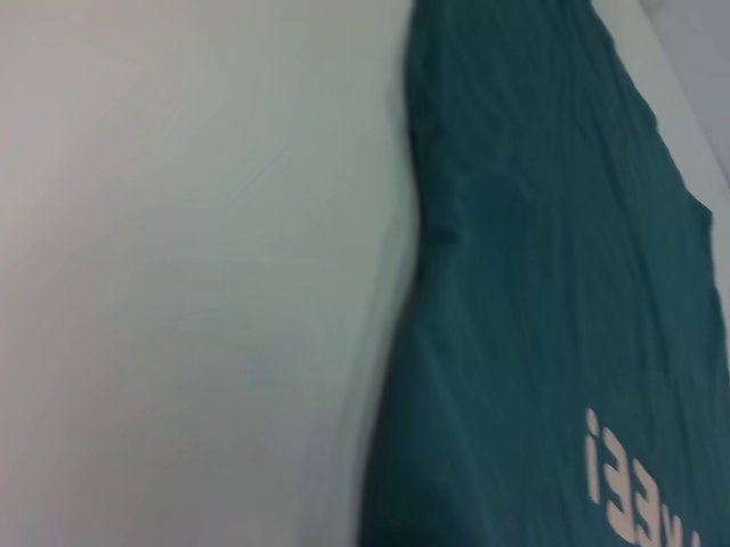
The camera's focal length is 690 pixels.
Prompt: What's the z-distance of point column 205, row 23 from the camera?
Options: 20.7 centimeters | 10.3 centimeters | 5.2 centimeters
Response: 20.7 centimeters

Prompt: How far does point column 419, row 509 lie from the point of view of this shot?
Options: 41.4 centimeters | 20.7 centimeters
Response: 20.7 centimeters

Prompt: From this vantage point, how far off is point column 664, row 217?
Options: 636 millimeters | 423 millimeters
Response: 636 millimeters

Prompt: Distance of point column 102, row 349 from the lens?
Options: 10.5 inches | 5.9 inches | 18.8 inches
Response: 5.9 inches

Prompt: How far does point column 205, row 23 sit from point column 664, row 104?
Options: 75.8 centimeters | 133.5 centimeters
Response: 75.8 centimeters

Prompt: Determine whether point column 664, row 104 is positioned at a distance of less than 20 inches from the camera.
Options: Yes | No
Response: No

